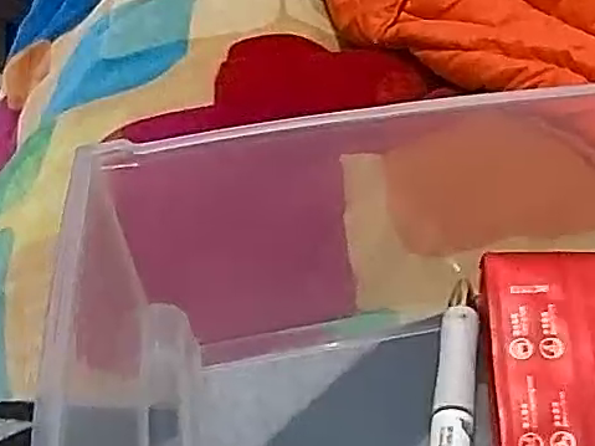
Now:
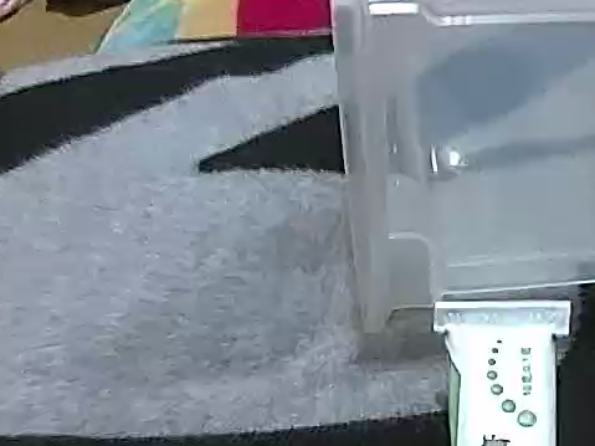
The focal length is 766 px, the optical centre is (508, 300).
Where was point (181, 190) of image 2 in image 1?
out of view
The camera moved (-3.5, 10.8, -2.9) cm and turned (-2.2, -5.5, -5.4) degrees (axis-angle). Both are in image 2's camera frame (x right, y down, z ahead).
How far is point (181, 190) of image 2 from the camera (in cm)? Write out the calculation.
Same point in image 1: out of view, so can't triangulate
Depth ~ 17.9 cm
